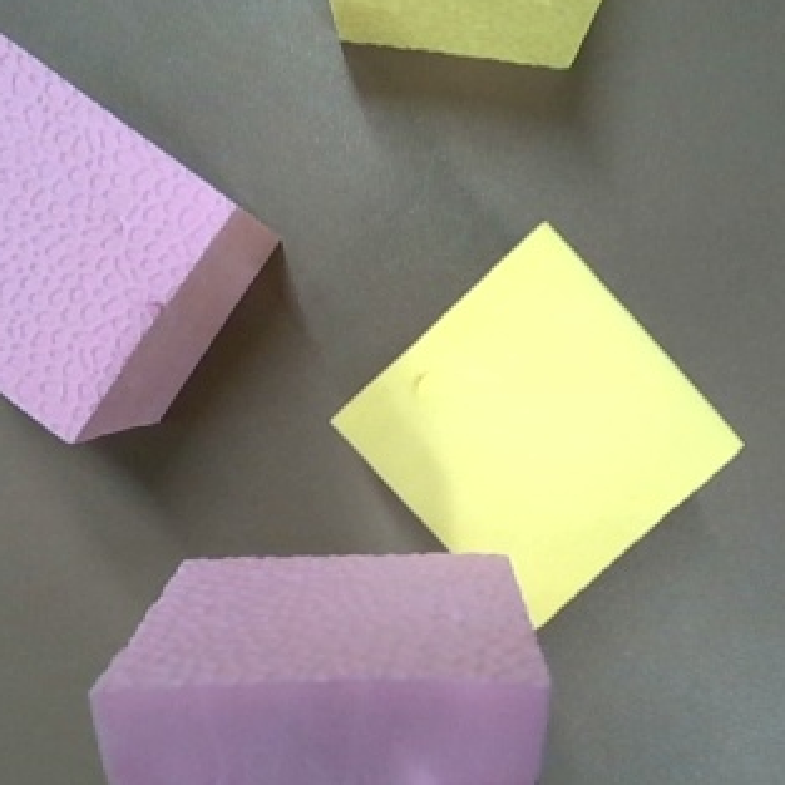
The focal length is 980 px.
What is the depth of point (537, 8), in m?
0.210
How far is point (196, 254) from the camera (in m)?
0.196
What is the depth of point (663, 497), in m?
0.201
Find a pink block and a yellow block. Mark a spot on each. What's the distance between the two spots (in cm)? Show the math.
Pink block: pixel (46, 247), depth ≈ 19.7 cm
Yellow block: pixel (535, 425), depth ≈ 20.0 cm
Gap across the image ≈ 10.6 cm
Depth gap = 20.0 - 19.7 = 0.3 cm
Distance = √(gap across the image² + depth gap²) = √(10.6² + 0.3²) = 10.6 cm
